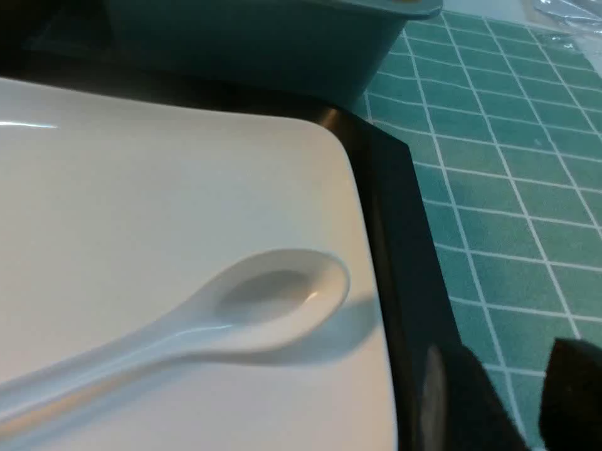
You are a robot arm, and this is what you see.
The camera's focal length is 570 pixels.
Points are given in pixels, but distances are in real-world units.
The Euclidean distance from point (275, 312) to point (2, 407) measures 0.116 m.
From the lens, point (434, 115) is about 0.421 m away.
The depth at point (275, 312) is 0.264 m.
